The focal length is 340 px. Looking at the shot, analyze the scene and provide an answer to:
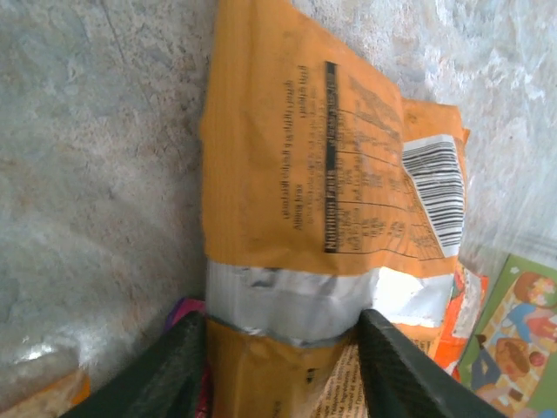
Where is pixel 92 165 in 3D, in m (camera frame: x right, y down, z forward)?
(-0.044, -0.011, 0.080)

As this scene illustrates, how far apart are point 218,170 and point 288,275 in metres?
0.029

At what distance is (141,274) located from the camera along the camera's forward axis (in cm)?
9.6

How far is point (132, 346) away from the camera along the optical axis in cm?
10.1

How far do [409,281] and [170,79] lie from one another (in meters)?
0.090

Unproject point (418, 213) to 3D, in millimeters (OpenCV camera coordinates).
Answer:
(47, 1, 113)

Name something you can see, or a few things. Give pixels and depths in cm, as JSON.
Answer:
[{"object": "orange packet", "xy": [296, 174], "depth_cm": 7.7}]

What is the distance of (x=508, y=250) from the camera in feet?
1.357

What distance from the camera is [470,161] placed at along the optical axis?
0.797 feet

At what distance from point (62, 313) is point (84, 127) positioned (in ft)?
0.152

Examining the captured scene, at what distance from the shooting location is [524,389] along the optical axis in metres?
0.354

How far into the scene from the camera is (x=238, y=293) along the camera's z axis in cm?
7.8

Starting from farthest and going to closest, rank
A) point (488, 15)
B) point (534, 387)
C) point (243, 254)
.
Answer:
1. point (534, 387)
2. point (488, 15)
3. point (243, 254)

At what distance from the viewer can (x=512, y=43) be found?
235mm

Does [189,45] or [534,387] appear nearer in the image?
[189,45]

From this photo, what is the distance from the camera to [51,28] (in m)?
0.068

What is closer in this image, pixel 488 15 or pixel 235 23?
pixel 235 23

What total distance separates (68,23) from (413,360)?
97 millimetres
